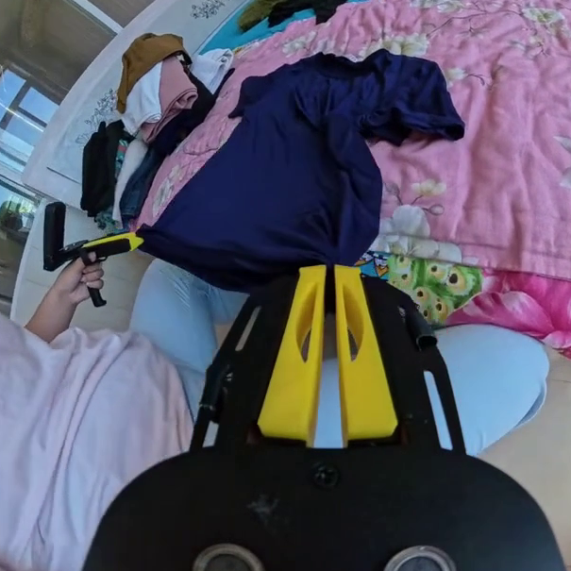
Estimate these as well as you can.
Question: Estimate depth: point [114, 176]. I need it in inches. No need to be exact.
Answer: It's roughly 29 in from the lens.

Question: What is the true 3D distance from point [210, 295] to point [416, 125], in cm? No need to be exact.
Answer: Straight line: 58 cm.

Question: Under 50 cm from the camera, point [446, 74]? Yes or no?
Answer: Yes

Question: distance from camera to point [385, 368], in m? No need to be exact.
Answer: It's 0.07 m away.

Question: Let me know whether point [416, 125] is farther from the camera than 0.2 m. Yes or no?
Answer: Yes

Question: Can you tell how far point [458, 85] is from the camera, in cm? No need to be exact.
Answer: 26 cm or so.

